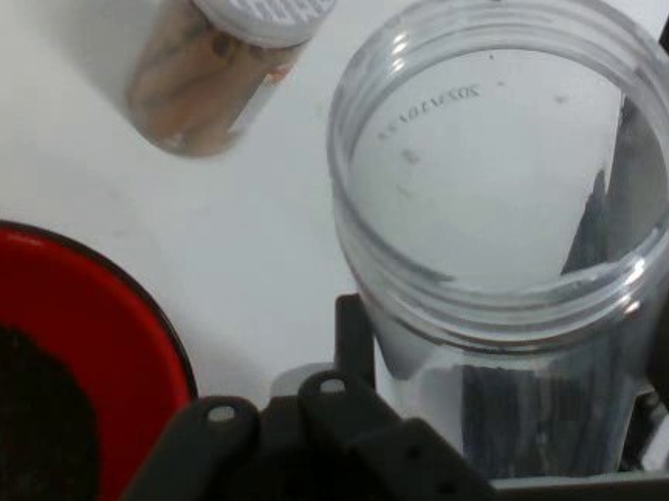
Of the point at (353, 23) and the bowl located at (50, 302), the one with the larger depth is the point at (353, 23).
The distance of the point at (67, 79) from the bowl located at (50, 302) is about 5.1 inches.
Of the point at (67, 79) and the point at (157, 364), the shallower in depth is the point at (157, 364).
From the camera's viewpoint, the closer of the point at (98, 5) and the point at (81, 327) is the point at (81, 327).
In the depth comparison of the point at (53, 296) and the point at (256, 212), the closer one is the point at (53, 296).
